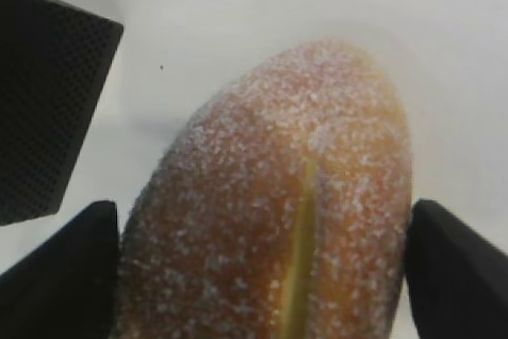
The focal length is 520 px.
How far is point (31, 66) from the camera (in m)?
0.159
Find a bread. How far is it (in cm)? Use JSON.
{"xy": [264, 240], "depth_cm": 9.9}
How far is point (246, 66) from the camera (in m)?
0.166
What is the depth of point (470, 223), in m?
0.143
